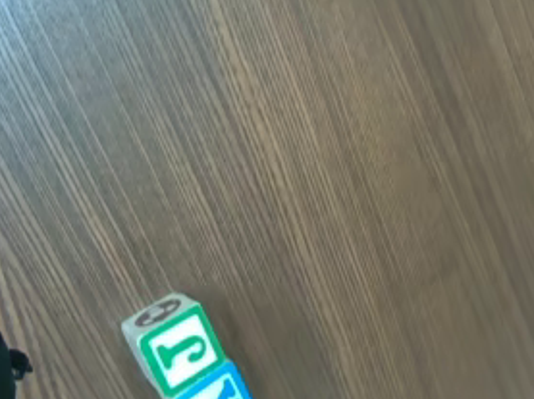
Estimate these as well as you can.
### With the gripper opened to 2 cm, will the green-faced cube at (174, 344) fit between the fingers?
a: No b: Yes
a: No

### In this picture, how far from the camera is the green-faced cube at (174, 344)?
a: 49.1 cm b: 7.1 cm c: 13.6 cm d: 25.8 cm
d: 25.8 cm

